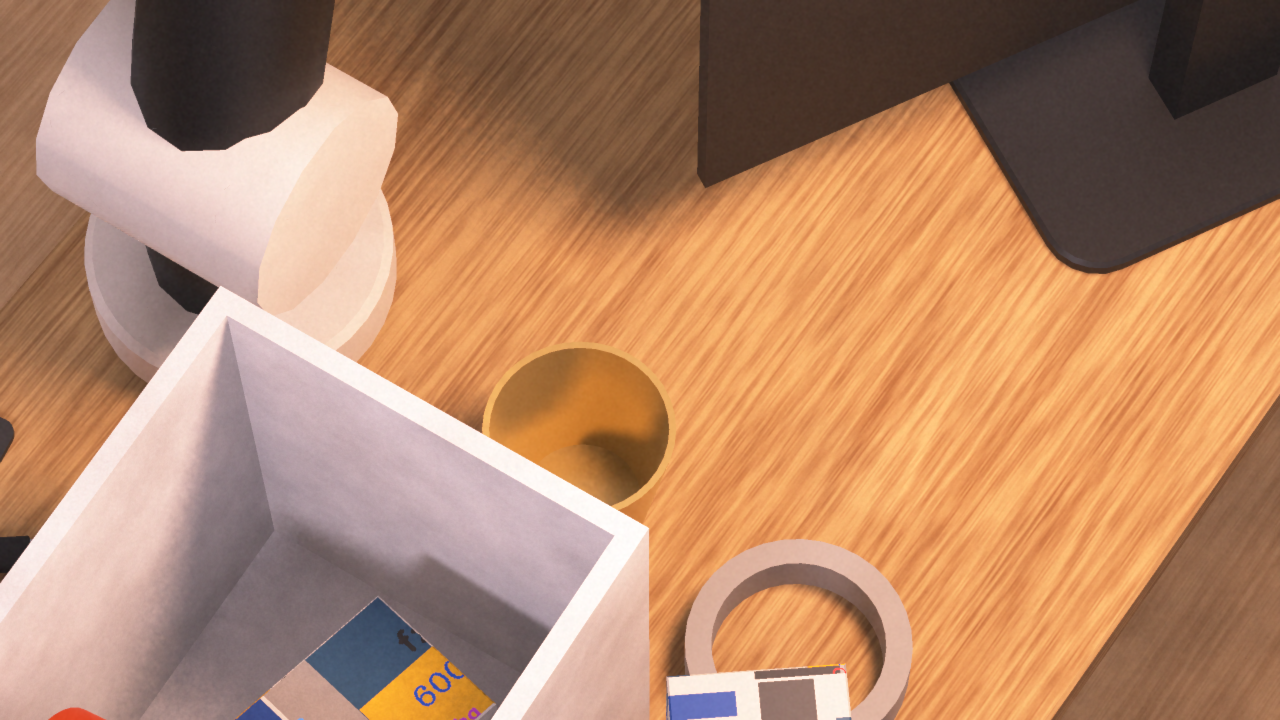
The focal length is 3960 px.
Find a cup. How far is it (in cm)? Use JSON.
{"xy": [588, 421], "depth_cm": 176.6}
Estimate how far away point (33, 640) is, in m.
1.56
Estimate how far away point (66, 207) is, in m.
2.88
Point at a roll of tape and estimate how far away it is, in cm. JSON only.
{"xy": [820, 573], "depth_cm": 174.1}
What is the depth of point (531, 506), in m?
1.55
